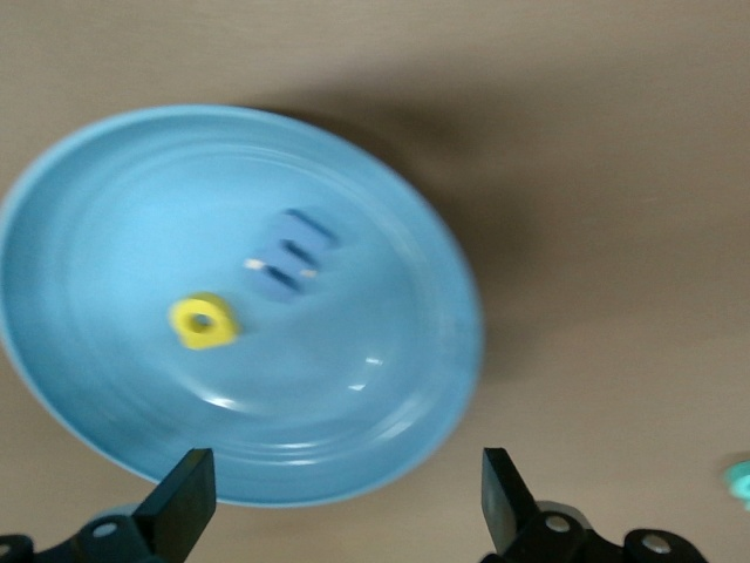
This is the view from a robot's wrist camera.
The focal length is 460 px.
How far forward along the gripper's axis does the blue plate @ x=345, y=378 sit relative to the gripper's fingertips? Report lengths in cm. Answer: Something like 5.8 centimetres.
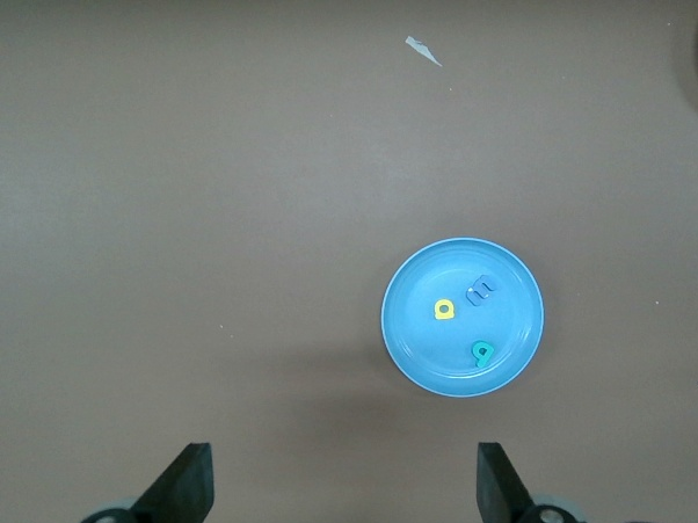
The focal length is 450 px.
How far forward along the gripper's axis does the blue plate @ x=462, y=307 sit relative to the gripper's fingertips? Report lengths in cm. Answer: Something like 40.3 centimetres.
